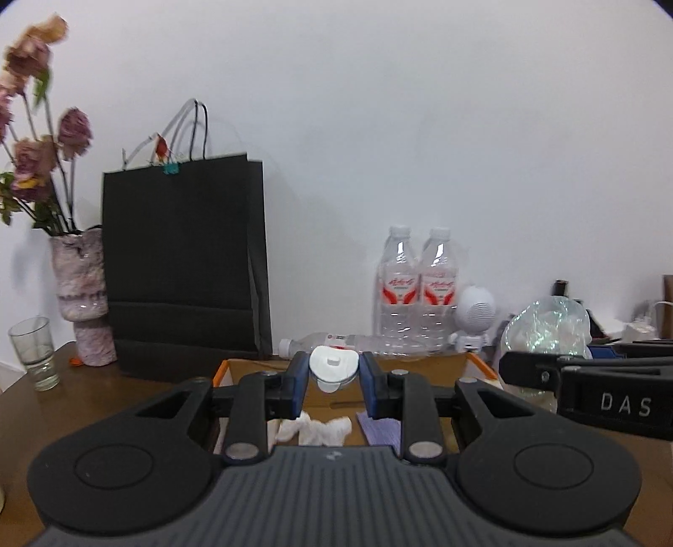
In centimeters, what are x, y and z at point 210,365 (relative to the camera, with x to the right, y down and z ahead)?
(-18.2, 12.2, 42.3)

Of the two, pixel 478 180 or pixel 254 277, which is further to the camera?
pixel 478 180

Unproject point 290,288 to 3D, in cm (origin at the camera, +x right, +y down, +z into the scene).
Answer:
(-7.6, 1.1, 52.6)

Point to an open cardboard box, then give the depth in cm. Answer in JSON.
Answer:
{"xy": [425, 363], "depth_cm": 39.4}

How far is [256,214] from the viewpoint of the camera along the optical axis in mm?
433

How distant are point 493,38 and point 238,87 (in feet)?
1.606

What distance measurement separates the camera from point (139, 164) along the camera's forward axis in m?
0.406

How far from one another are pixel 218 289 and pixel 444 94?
48.0 cm

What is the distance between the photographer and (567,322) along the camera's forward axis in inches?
5.57

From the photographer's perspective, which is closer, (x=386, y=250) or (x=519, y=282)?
(x=386, y=250)

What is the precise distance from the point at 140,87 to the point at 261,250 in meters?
0.401

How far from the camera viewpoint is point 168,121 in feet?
1.436

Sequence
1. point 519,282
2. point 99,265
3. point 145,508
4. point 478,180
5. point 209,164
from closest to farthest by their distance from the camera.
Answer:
point 145,508 < point 209,164 < point 99,265 < point 478,180 < point 519,282

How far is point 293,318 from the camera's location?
540 mm

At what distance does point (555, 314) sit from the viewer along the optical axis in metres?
0.152

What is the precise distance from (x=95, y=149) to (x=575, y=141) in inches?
38.31

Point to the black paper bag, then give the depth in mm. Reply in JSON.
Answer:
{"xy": [185, 261], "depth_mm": 390}

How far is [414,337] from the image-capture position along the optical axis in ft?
1.651

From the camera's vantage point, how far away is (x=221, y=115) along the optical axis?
0.444m
